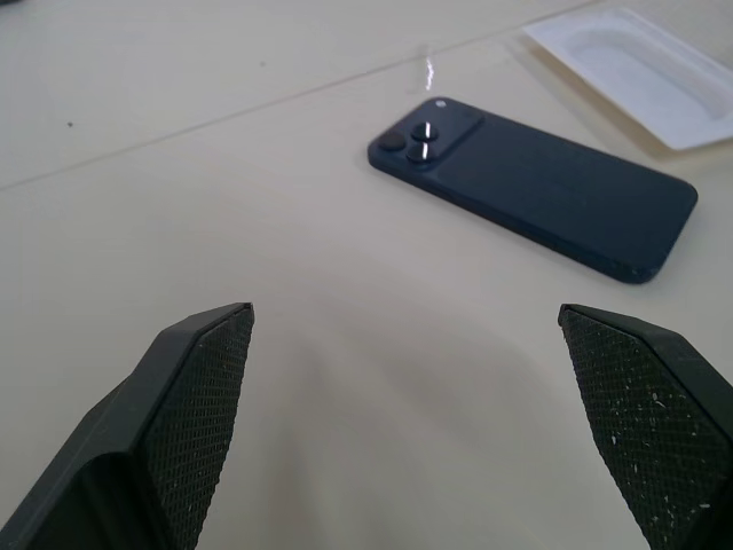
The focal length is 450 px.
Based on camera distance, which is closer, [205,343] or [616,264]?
[205,343]

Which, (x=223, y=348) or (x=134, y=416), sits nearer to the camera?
(x=134, y=416)

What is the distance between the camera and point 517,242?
0.711 feet

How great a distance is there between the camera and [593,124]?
0.923 feet

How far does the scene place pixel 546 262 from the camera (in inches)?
8.15

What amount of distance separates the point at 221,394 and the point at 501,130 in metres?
0.22

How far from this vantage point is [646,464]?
0.238 ft

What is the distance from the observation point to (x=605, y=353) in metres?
0.09

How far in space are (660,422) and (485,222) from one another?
0.17 meters

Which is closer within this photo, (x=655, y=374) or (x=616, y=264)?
(x=655, y=374)

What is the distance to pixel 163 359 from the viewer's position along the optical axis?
6.9cm

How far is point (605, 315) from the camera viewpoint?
0.292 ft

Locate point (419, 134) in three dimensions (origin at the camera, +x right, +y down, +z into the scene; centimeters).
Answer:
(2.8, -7.8, 24.5)

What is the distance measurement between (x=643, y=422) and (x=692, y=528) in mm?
16

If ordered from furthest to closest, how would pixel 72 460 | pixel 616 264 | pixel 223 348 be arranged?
pixel 616 264 → pixel 223 348 → pixel 72 460

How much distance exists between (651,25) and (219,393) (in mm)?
441

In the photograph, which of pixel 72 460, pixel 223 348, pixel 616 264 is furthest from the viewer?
pixel 616 264

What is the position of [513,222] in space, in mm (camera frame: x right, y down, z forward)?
(67, -26, 208)

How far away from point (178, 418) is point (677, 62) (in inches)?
15.76

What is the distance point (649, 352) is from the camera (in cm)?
7.2

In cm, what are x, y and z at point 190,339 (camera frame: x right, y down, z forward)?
(-2.9, 1.0, 7.3)

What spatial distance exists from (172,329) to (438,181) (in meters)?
0.17

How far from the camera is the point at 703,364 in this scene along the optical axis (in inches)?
2.68
